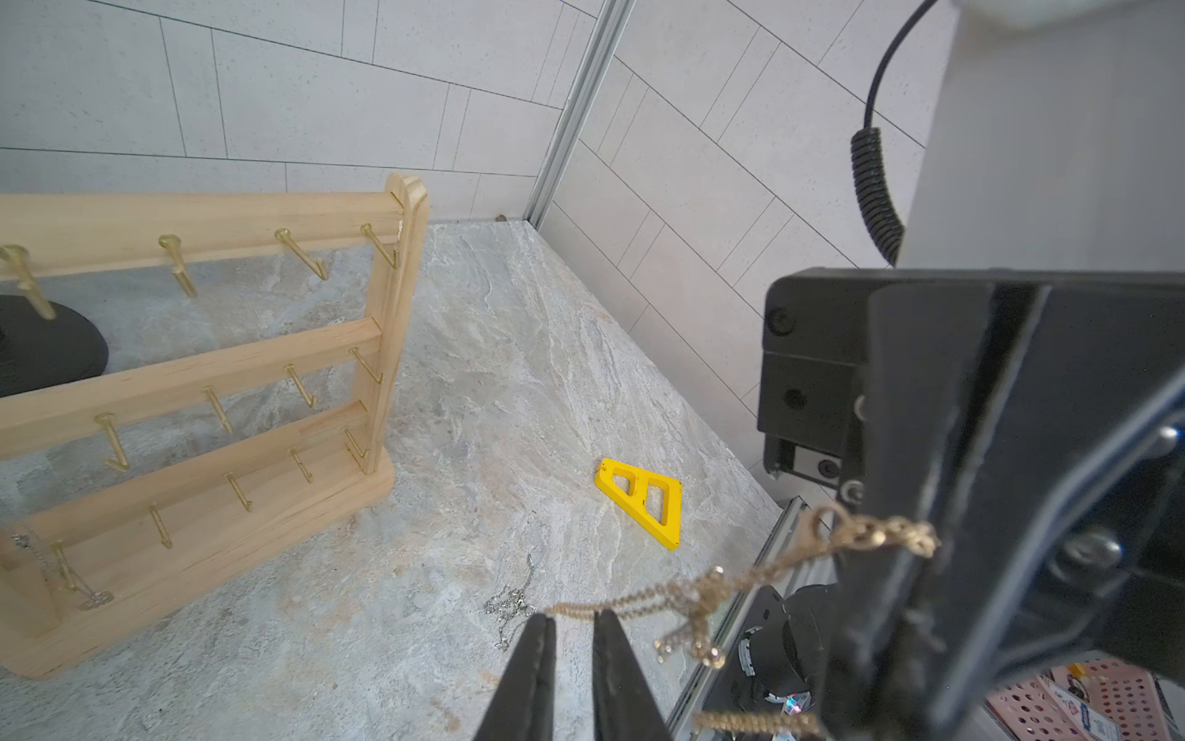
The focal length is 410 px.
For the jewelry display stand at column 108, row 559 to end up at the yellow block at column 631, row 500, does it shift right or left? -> Right
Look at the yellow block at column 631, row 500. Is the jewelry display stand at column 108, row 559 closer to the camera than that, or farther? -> Closer
